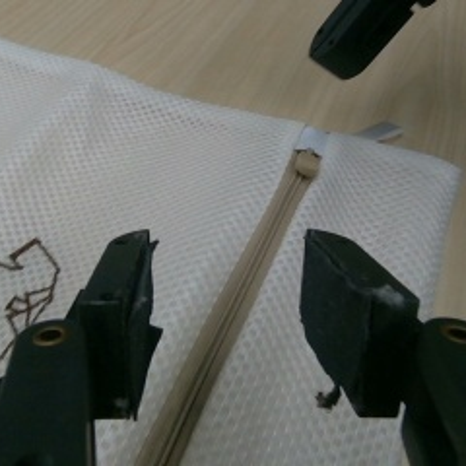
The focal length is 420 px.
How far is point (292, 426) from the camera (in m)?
0.15
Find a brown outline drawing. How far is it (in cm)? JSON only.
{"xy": [41, 296], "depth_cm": 18.0}
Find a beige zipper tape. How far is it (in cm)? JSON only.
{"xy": [164, 447], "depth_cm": 14.5}
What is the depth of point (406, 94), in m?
0.26
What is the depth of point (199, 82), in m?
0.27
